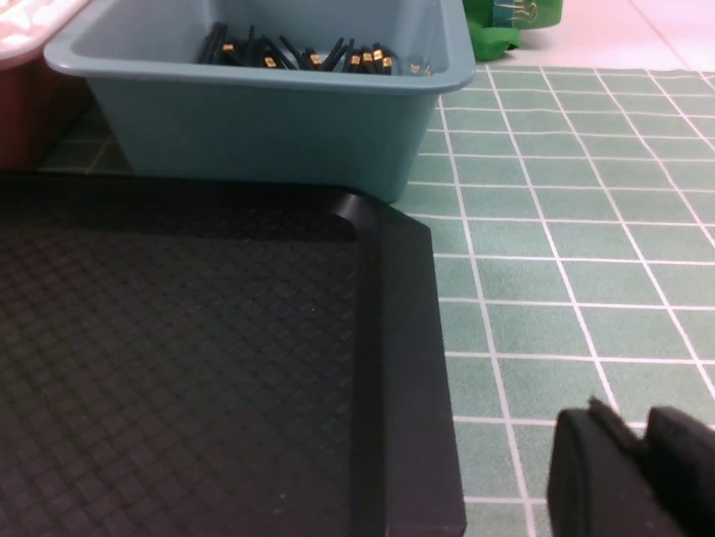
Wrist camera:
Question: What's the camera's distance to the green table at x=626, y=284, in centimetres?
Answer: ~37.2 cm.

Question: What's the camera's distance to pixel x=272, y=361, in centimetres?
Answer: ~30.7 cm.

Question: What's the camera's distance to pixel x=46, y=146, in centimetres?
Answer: ~44.7 cm.

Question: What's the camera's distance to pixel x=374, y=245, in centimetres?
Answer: ~36.3 cm.

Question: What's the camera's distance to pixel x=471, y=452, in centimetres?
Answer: ~27.4 cm.

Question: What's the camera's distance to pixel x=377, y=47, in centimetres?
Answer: ~59.5 cm.

